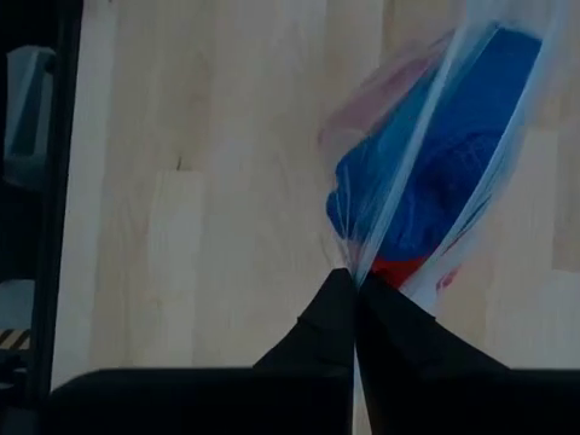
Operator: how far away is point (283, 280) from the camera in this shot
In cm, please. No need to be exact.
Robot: 28 centimetres
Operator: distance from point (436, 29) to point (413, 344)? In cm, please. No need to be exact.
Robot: 28 centimetres
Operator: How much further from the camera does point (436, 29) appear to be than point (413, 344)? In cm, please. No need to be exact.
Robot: 21 centimetres
